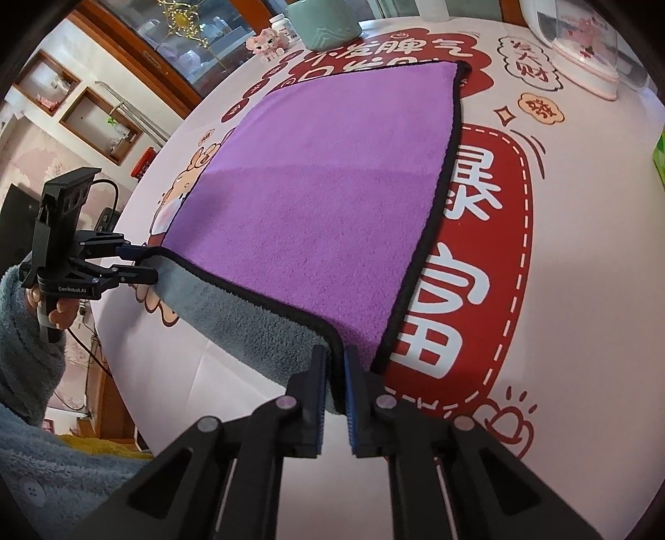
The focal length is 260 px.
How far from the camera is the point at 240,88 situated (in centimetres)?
39.1

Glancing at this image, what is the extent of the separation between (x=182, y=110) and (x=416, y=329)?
1.515 metres

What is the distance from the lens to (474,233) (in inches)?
5.15

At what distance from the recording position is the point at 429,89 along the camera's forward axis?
0.174 metres

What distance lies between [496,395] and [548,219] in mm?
111

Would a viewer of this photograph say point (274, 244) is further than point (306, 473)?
Yes

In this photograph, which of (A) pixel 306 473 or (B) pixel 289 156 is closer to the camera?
(A) pixel 306 473

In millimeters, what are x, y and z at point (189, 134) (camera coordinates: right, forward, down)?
(-304, 403, -319)

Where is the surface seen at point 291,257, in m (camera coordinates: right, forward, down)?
(-0.028, 0.171, -0.019)

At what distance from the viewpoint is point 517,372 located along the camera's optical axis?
9.9cm

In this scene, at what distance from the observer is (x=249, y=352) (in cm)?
15.1

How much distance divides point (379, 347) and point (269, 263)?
0.098m

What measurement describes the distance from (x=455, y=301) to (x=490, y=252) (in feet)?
0.119

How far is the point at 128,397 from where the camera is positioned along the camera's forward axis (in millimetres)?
220

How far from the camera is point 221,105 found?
1.278ft

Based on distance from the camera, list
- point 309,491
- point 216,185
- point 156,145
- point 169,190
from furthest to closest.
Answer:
point 156,145 → point 169,190 → point 216,185 → point 309,491

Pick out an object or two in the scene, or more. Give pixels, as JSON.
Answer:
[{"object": "teal cup", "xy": [324, 20]}, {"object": "white-and-pink appliance", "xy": [582, 54]}, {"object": "small pink figurine", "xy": [266, 42]}]

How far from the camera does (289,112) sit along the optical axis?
0.244 metres
